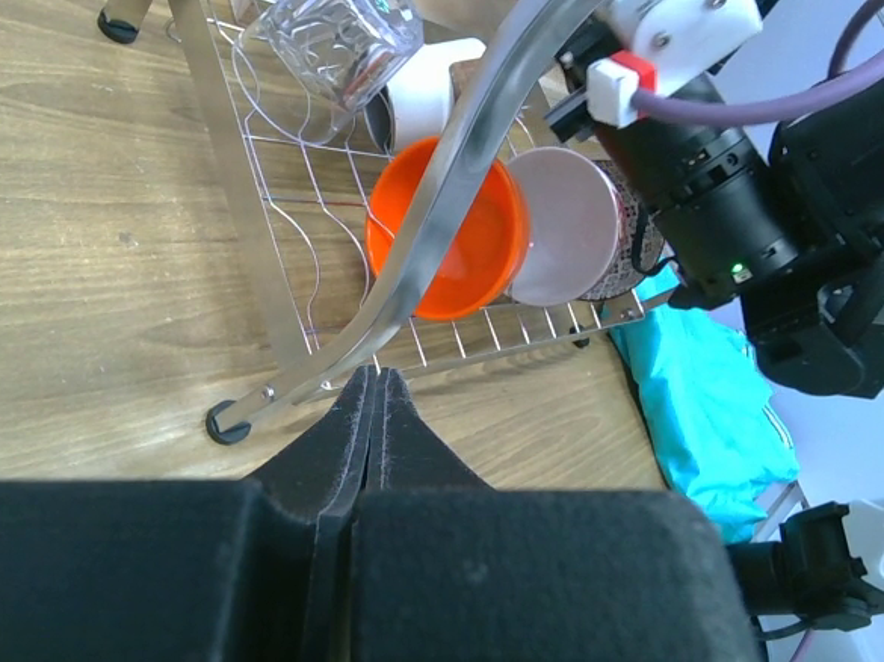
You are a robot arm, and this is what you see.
> how much to nudge the hand left or right for the orange bowl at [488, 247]
(Unit: inches) Count right as positive.
+2.3
> How far to the left or right of where the gripper is pointing is the cup at [334, 38]? (Unit: inches) Positive means right.
-1.3
> Teleop check — nudging the hand 10 inches forward, would it still be short of the orange bowl? Yes or no?
No
> What's the approach-axis offset to the cup at [334, 38] from the fingertips? (Unit: inches)
9.7
